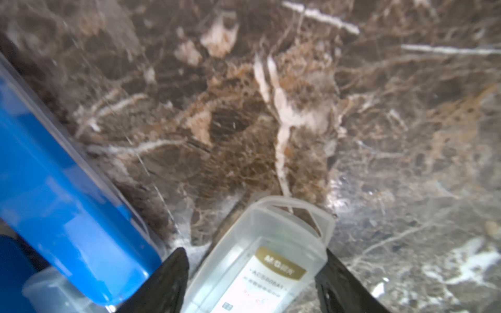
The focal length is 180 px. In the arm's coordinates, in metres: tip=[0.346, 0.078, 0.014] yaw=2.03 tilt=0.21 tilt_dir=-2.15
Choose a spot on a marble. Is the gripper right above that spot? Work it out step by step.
Marble: pixel (173, 121)
Going straight down, the gripper lands at: (250, 255)
Error right in the picture ≈ -0.037 m
Error up in the picture ≈ 0.066 m
Picture right, in the arm's axes = (cos(yaw), sin(yaw)) = (cos(2.03), sin(2.03)) = (-0.443, 0.896)
Picture up, in the arm's axes = (-sin(yaw), cos(yaw)) = (-0.896, -0.443)
Move = error right * picture right + error up * picture up = -0.037 * (-0.443, 0.896) + 0.066 * (-0.896, -0.443) = (-0.043, -0.062) m
New position = tip + move = (0.346, 0.078) + (-0.043, -0.062) = (0.303, 0.016) m
Distance to move = sqrt((-0.043)^2 + (-0.062)^2) = 0.075 m
Lined up (within 0.02 m)? 0.075 >= 0.02, so no
